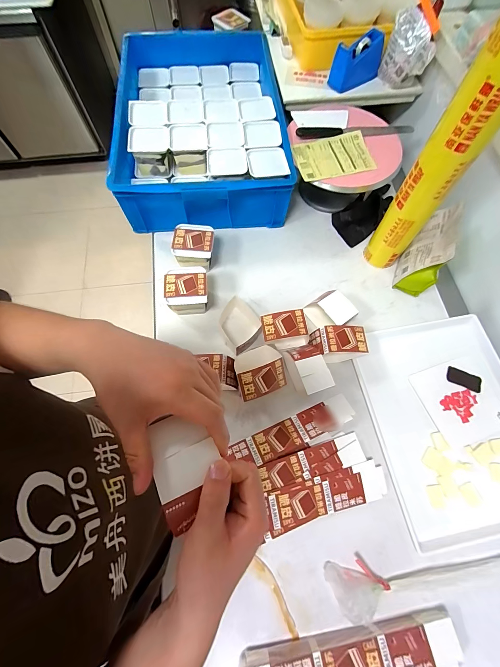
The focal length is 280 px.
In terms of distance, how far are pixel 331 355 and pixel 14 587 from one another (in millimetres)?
599

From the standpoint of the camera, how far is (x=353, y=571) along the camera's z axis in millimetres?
513

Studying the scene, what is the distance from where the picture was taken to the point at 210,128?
721mm

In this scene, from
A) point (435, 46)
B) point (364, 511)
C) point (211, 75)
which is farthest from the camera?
point (211, 75)

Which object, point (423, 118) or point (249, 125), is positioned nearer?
point (249, 125)

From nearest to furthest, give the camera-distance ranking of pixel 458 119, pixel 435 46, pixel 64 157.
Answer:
pixel 458 119, pixel 435 46, pixel 64 157

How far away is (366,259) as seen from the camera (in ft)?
2.505

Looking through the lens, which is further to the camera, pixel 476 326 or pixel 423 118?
pixel 423 118

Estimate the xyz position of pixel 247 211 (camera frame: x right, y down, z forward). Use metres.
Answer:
(-0.007, -0.318, 0.740)

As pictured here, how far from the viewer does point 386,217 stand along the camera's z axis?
0.641m

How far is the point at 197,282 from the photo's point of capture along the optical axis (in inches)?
25.09

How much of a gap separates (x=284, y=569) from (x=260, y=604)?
6.7 centimetres

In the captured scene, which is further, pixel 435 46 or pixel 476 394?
pixel 435 46

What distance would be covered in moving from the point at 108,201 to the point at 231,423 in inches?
72.21

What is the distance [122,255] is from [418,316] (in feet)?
5.487

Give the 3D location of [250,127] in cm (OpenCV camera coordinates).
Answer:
(0.1, -52.6, 72.6)

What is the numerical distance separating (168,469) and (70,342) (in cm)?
14.8

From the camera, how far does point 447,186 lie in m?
0.521

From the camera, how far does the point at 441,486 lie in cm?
56.1

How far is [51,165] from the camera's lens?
2.021 meters

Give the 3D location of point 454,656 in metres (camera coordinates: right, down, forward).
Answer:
(0.323, 0.511, 0.449)

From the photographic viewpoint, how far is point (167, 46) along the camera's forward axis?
0.878 meters

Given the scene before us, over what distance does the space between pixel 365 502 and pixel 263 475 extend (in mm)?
205
